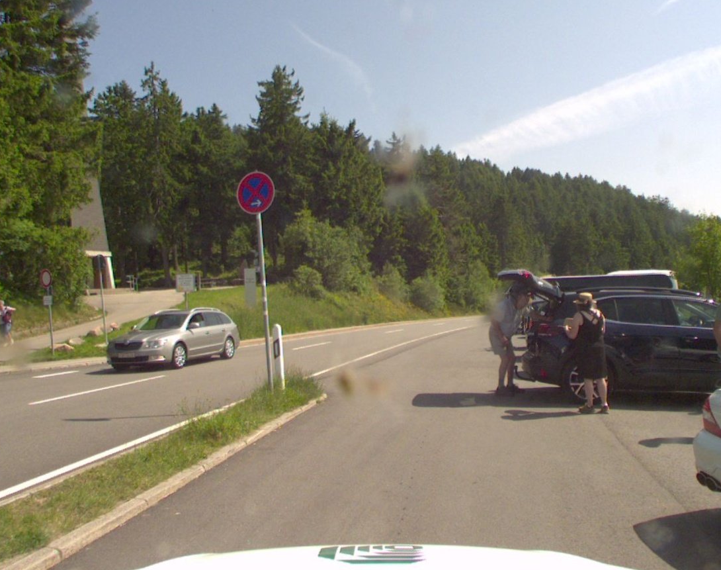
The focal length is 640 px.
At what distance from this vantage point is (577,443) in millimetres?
6577

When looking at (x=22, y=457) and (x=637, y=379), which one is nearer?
(x=22, y=457)

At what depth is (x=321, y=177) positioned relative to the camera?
63251 millimetres

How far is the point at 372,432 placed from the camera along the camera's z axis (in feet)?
24.1

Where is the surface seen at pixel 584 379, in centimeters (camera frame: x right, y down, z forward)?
(296, 124, 848)

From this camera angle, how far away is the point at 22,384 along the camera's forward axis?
1349cm

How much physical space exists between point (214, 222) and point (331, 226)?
19.8m

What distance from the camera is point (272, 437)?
7.09 meters

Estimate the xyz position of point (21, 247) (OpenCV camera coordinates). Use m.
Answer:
(-14.12, -1.52, 26.72)

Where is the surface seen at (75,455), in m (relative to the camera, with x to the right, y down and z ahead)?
(-2.89, 1.70, 6.43)

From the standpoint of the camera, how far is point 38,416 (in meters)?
8.87

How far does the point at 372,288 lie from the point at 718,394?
55566mm

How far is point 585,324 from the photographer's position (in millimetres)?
8403

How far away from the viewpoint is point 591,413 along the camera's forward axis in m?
8.35

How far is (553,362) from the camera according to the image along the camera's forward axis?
9.16 meters

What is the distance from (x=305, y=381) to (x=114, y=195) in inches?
2438

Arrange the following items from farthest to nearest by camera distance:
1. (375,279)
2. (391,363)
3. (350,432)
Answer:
(375,279), (391,363), (350,432)

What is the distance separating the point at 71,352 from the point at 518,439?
1809 centimetres

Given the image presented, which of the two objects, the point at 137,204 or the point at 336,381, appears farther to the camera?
the point at 137,204

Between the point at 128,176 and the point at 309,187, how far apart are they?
2107 centimetres

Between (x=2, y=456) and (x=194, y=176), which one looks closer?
(x=2, y=456)

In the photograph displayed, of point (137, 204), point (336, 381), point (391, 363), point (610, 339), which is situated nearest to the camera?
point (610, 339)

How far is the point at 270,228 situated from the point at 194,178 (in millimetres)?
9526
